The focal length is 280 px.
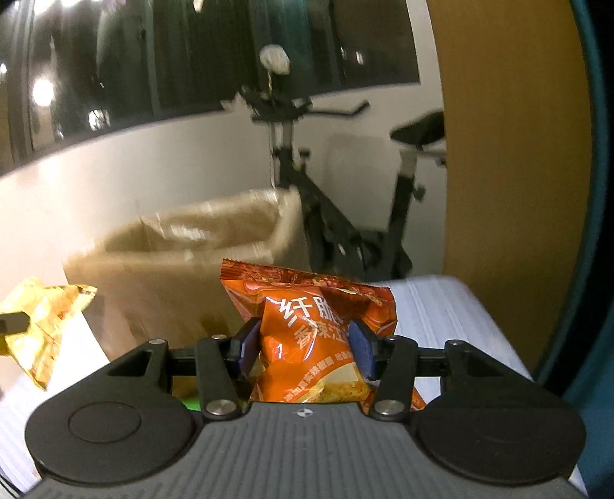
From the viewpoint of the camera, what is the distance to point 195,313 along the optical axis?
27.2 centimetres

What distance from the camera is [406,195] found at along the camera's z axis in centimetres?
93.4

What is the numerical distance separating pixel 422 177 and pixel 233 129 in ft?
3.276

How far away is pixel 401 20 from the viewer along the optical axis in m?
0.893

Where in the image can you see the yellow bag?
[41, 323]

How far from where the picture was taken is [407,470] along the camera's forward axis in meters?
0.037

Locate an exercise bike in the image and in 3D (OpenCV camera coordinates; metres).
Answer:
(325, 215), at (0.101, -0.178, 1.227)

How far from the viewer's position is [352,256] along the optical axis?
1.029 metres

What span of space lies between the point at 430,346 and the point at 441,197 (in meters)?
0.856

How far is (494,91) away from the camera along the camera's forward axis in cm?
37.3

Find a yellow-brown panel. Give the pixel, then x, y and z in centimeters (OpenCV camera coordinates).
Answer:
(506, 154), at (37.9, -19.0, 41.0)

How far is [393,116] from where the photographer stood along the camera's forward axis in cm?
108.6

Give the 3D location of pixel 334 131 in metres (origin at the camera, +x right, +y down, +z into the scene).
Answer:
(0.159, -0.615, 1.323)

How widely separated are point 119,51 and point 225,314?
5.099 ft

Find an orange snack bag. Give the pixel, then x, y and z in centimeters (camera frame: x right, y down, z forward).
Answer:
(318, 330), at (0.6, 3.0, 11.5)

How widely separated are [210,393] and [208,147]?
1480 millimetres

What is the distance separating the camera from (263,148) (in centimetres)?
157.6

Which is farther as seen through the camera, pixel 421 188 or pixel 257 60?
pixel 257 60

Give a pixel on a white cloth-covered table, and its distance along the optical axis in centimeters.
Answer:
(441, 308), 46.5 centimeters

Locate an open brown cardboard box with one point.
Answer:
[184, 260]

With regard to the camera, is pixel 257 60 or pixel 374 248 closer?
pixel 374 248

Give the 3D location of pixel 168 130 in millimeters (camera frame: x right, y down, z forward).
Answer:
(-640, -603, 1175)

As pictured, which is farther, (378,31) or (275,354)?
(378,31)
